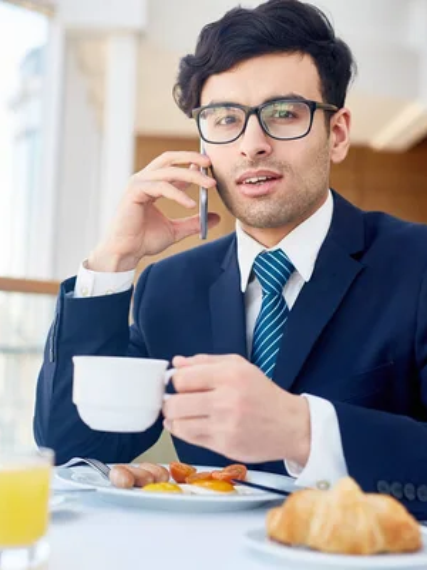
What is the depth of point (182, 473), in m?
1.03
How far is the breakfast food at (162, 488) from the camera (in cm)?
93.5
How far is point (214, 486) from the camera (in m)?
0.96
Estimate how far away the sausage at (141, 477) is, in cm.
97.4
